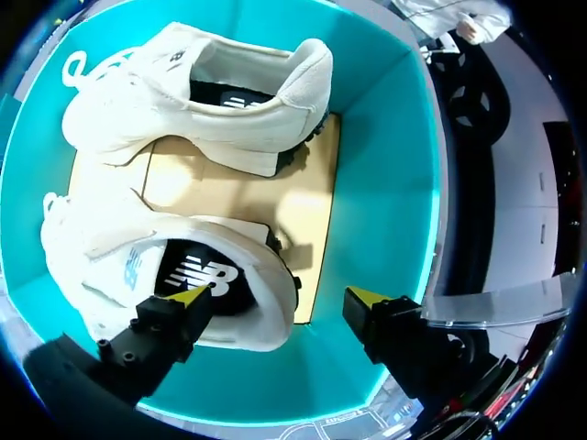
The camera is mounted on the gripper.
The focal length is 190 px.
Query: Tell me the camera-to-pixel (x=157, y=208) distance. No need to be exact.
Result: about 17 centimeters
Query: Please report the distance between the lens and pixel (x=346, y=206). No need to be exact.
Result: about 19 centimeters
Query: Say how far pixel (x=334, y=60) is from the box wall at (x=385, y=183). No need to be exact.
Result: about 12 centimeters
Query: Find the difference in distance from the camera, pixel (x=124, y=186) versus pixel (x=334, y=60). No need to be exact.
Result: about 3 centimeters
